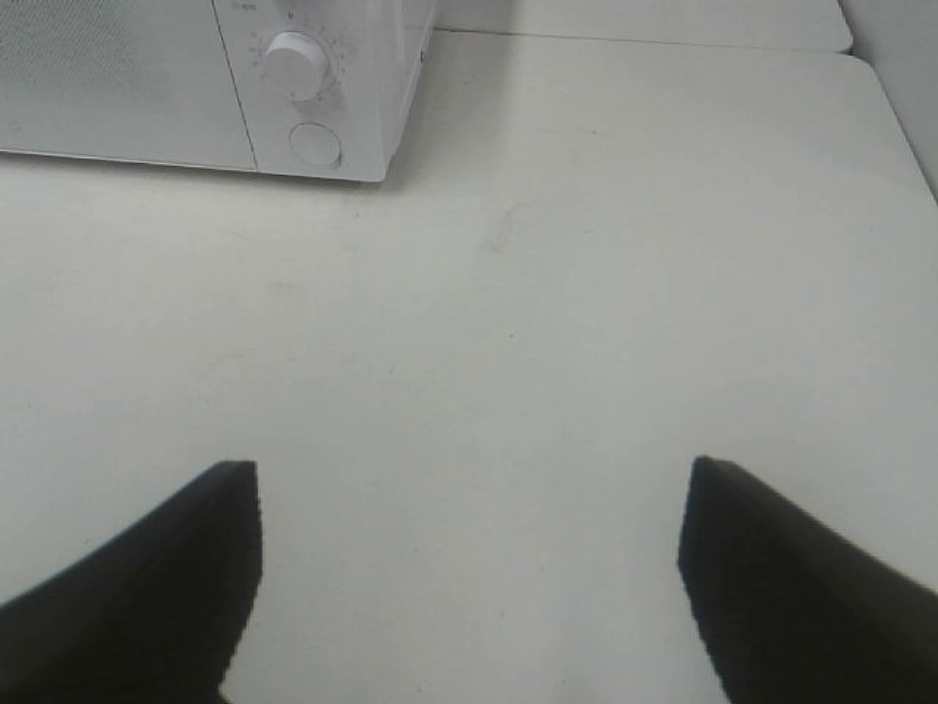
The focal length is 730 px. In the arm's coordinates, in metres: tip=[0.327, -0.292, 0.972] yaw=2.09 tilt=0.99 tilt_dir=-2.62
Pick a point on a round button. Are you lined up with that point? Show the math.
Round button: pixel (314, 143)
Spot straight below the gripper: below the image
Error right in the image: about -0.097 m
Error up in the image: about 0.352 m
Image right, in the arm's axes = (cos(yaw), sin(yaw)) = (cos(2.09), sin(2.09)) = (-0.496, 0.868)
Image up, in the arm's axes = (-sin(yaw), cos(yaw)) = (-0.868, -0.496)
Move = error right * image right + error up * image up = -0.097 * (-0.496, 0.868) + 0.352 * (-0.868, -0.496) = (-0.257, -0.259) m
New position = tip + move = (0.327, -0.292) + (-0.257, -0.259) = (0.070, -0.551) m
Length of the move = sqrt((-0.257)^2 + (-0.259)^2) = 0.365 m
Lined up (within 0.02 m)? 0.365 >= 0.02, so no
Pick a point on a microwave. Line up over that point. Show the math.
Microwave: pixel (268, 87)
Spot straight below the gripper: below the image
Error right in the image: about -0.121 m
Error up in the image: about 0.357 m
Image right, in the arm's axes = (cos(yaw), sin(yaw)) = (cos(2.09), sin(2.09)) = (-0.496, 0.868)
Image up, in the arm's axes = (-sin(yaw), cos(yaw)) = (-0.868, -0.496)
Move = error right * image right + error up * image up = -0.121 * (-0.496, 0.868) + 0.357 * (-0.868, -0.496) = (-0.250, -0.282) m
New position = tip + move = (0.327, -0.292) + (-0.250, -0.282) = (0.077, -0.574) m
Length of the move = sqrt((-0.250)^2 + (-0.282)^2) = 0.377 m
Lined up already (within 0.02 m)? 0.377 >= 0.02, so no
